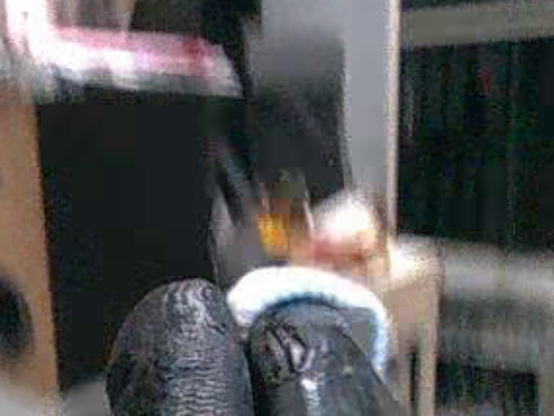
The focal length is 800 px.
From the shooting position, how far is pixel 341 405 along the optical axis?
0.072 metres

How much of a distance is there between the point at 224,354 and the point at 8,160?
0.795 meters

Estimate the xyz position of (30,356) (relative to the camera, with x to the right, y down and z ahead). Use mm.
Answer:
(-276, 167, 854)

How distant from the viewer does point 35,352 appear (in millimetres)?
848

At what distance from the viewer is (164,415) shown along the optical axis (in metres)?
0.068

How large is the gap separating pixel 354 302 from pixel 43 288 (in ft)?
2.534

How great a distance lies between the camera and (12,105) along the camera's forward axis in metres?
0.804

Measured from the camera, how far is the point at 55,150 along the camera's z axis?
81.3 cm

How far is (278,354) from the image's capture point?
0.081 metres

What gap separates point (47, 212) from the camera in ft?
2.647

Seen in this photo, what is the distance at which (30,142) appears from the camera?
2.613ft

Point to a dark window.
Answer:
[525,6]

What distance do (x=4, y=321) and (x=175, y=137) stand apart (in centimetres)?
29.4

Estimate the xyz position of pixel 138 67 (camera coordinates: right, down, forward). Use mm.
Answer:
(-160, -160, 913)
